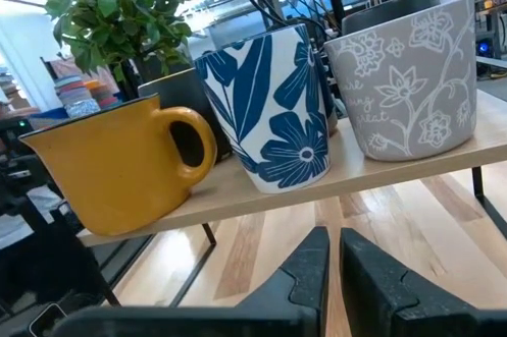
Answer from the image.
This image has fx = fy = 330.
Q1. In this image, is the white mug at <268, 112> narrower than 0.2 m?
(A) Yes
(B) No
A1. (A)

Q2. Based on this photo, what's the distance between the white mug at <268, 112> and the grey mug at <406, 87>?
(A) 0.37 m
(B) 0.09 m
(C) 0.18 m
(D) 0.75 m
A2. (B)

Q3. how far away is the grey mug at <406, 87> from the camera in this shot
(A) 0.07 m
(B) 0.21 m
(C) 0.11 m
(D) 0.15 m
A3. (B)

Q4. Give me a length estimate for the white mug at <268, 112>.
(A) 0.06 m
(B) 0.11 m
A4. (B)

